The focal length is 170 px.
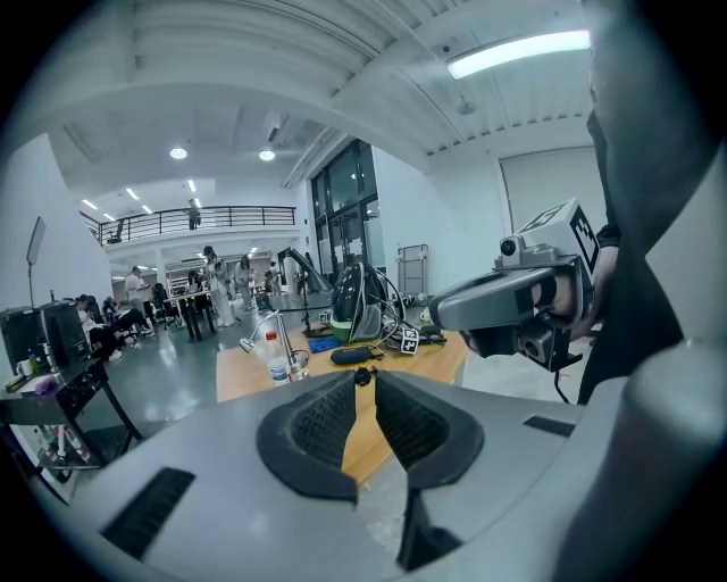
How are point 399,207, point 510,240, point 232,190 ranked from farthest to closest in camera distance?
point 232,190 → point 399,207 → point 510,240

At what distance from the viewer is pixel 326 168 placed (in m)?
4.658

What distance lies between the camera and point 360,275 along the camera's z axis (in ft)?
2.733

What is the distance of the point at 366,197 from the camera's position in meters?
3.919

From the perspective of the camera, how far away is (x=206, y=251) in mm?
2316

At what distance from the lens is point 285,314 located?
3.153m

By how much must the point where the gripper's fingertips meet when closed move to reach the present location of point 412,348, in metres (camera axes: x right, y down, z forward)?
(0.195, 0.190, 0.563)

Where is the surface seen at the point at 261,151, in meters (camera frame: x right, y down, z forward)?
(-2.897, -3.928, 3.665)

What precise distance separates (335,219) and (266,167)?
3044 mm

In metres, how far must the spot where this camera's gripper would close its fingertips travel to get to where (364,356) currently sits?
0.603

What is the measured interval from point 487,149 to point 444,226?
58.96 inches

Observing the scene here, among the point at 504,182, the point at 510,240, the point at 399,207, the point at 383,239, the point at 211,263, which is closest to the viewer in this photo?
the point at 510,240

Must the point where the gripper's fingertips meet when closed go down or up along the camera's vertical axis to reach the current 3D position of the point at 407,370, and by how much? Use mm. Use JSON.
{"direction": "down", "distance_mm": 246}

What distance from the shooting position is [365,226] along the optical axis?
4.232m

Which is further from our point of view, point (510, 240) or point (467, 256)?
point (467, 256)

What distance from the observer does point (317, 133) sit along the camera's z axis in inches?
138.98

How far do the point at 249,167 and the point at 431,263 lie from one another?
6077 mm

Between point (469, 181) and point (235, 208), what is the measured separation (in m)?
6.091

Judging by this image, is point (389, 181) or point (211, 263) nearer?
point (211, 263)

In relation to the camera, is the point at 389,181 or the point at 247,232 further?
the point at 247,232

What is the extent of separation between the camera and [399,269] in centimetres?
338.8

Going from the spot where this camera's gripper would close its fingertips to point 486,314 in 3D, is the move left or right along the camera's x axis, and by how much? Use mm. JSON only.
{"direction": "right", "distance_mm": 79}

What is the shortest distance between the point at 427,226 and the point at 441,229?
0.867ft

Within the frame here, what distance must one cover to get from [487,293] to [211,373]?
6.863ft

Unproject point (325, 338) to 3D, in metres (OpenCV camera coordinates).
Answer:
(-0.211, 0.268, 0.911)

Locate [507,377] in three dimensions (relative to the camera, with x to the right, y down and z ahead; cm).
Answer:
(148.6, 91.8, 135.4)

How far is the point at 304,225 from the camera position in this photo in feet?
17.318
